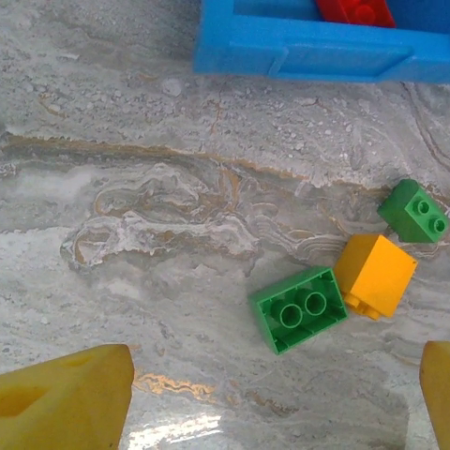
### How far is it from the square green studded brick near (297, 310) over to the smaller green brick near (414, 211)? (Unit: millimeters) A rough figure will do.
93 mm.

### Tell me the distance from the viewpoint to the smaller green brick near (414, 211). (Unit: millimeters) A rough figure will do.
221 mm.

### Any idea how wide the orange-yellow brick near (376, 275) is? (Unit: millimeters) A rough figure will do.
43 mm.

